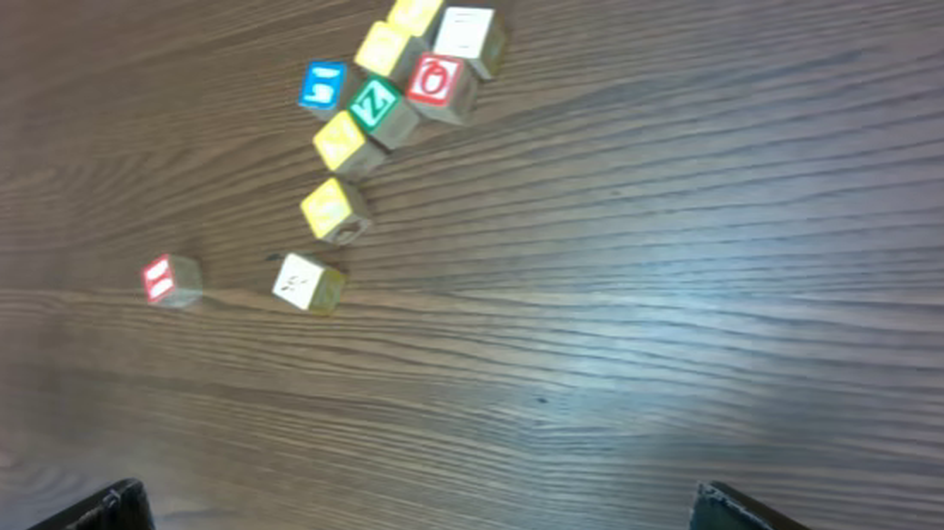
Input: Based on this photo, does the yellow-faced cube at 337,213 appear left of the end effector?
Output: Yes.
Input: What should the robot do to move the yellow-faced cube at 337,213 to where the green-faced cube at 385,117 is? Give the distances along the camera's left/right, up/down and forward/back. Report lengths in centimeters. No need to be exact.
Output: Right: 3 cm, up: 6 cm and back: 1 cm.
